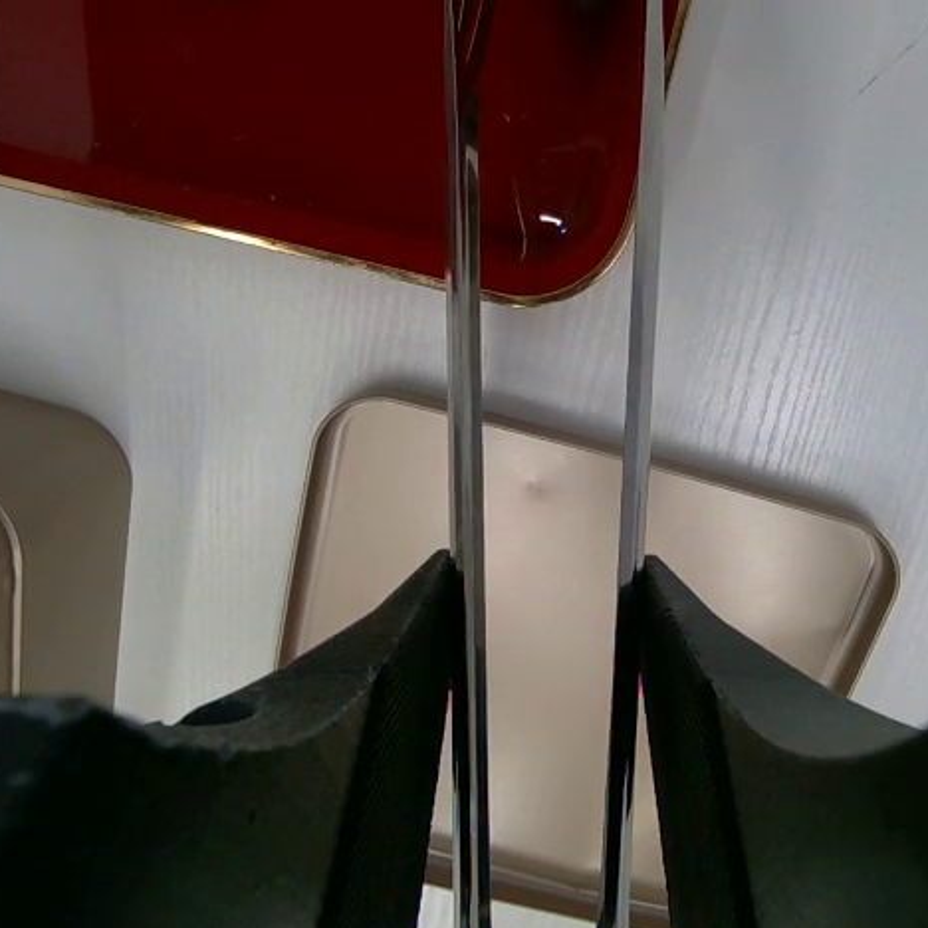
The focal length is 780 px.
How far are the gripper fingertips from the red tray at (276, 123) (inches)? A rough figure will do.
6 inches.
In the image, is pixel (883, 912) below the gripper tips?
Yes.
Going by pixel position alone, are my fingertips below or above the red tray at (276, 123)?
Below.
